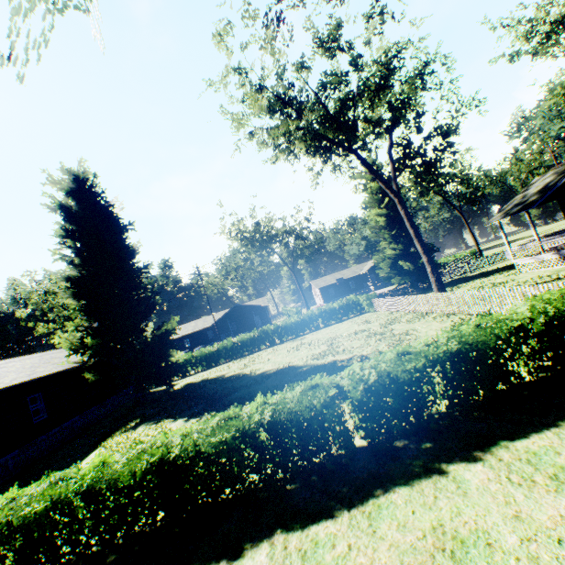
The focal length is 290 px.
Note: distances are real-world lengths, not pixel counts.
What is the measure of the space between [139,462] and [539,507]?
699 cm

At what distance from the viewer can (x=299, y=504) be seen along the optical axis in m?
5.86

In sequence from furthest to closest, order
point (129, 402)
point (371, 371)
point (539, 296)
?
1. point (129, 402)
2. point (539, 296)
3. point (371, 371)

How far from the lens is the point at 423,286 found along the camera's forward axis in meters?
34.1

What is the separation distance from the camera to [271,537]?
5.25 meters

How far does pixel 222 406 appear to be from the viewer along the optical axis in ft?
48.2

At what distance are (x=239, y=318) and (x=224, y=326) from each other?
142 inches

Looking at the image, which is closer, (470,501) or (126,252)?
(470,501)

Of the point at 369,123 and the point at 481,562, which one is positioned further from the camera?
the point at 369,123

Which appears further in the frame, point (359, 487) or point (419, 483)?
point (359, 487)

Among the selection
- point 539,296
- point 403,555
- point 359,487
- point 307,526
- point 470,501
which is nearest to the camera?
point 403,555

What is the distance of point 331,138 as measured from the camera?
21.8 m

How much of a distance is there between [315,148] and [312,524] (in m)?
23.2

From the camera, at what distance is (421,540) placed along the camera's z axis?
422 centimetres

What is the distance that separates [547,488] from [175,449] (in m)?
6.54

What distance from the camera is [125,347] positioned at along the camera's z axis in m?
23.0

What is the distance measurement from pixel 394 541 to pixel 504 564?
1.36 metres

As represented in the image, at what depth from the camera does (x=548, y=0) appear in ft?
104

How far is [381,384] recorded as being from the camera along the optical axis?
6621 mm

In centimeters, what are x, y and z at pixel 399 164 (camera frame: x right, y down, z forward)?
(930, -937, 2316)

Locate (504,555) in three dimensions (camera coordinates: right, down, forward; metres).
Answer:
(2.75, 3.39, 3.66)

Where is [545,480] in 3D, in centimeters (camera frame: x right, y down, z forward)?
(401, 301, 448)

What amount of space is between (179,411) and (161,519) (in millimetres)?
11620
